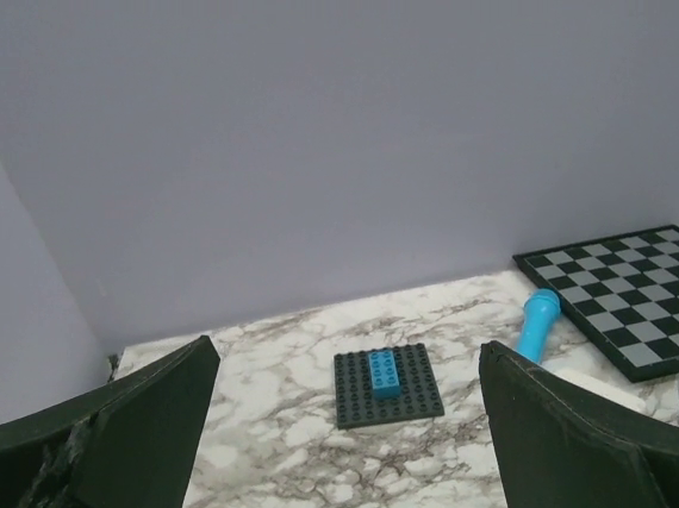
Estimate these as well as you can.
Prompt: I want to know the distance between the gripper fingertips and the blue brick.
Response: 0.436 m

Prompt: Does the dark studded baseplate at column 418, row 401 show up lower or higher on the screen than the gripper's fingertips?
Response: lower

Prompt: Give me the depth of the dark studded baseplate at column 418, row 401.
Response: 0.565 m

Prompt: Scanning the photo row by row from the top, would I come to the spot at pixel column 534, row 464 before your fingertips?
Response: no

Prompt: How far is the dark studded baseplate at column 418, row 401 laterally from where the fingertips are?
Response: 0.071 m to the right

